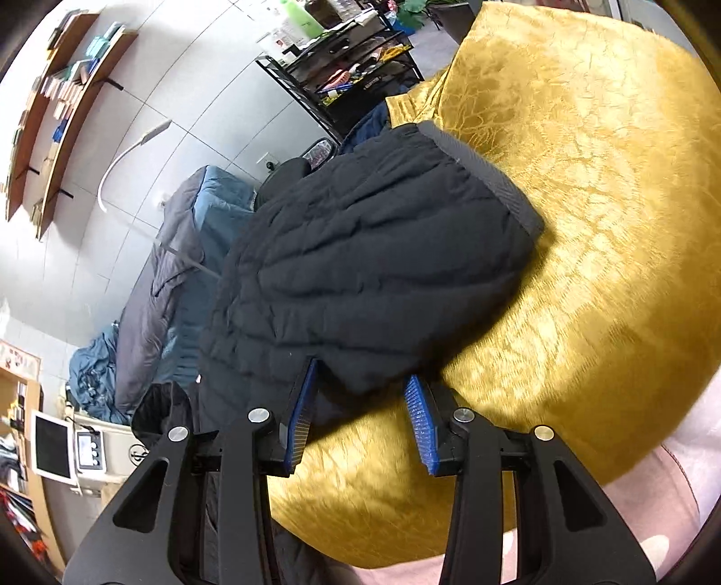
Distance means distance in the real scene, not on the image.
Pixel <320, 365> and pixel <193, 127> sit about 144.0 centimetres from each other.
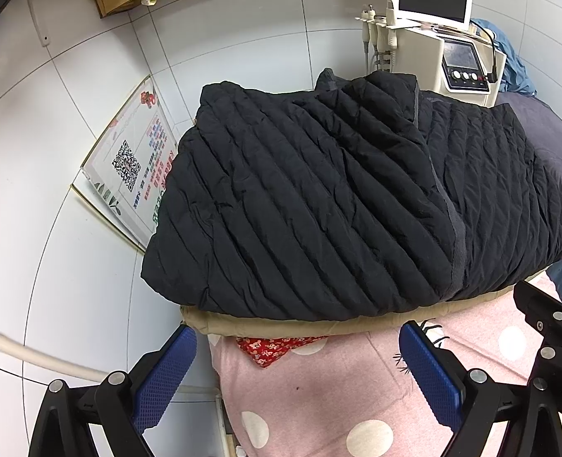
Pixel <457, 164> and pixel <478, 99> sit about 69.7 centimetres from each other.
